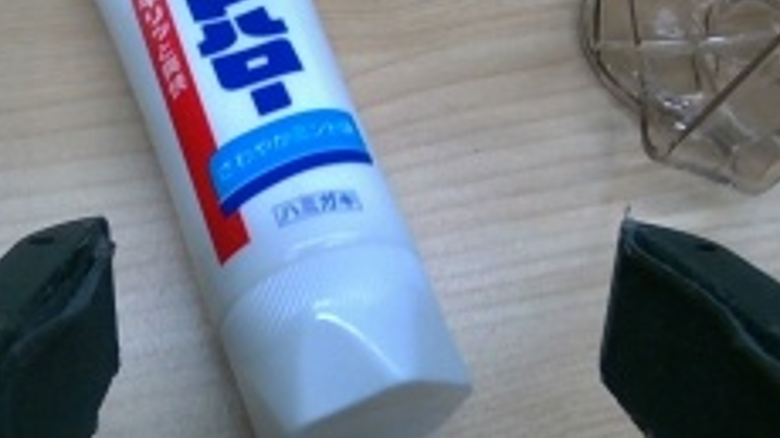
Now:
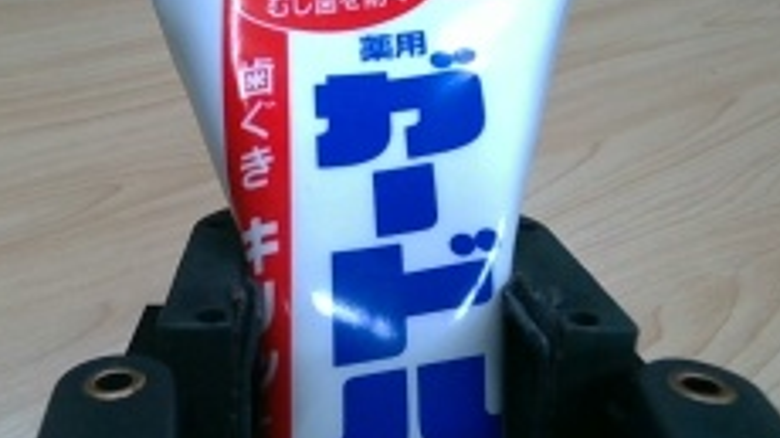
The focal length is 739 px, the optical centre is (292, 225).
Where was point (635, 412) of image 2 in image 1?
on the gripper
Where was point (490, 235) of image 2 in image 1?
moved
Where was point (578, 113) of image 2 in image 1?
out of view
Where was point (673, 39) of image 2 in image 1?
out of view
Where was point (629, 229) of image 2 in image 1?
out of view
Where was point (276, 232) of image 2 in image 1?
moved
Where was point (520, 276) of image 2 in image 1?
on the gripper
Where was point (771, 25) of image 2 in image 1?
out of view
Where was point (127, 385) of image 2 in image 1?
on the gripper
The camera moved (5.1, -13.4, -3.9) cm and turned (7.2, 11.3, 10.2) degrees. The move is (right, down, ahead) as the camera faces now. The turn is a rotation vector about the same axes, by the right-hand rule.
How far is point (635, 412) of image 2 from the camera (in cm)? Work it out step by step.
Match in image 1: it moves with the camera, so can't triangulate
Depth by eye ~ 7.0 cm
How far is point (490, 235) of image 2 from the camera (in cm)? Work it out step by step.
Match in image 1: it moved, so can't triangulate
Depth by eye ~ 8.5 cm
